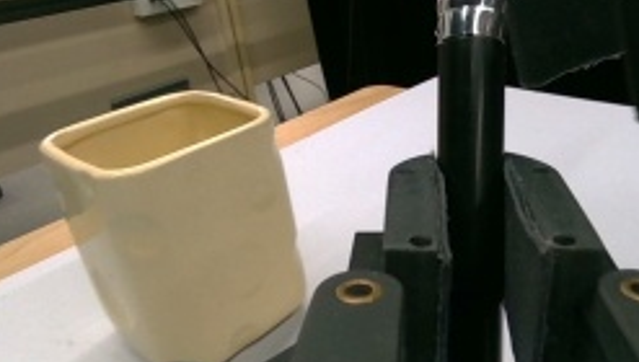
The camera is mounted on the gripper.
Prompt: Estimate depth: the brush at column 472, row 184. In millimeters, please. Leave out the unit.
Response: 85

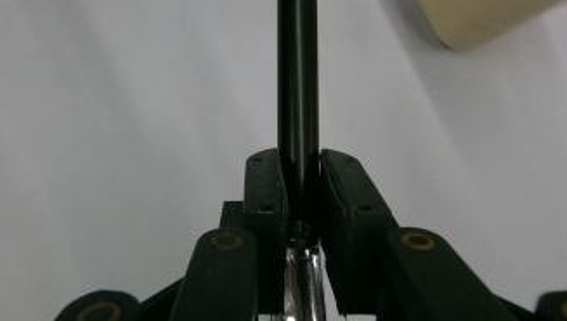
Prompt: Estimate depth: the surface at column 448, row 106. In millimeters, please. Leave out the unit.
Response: 229

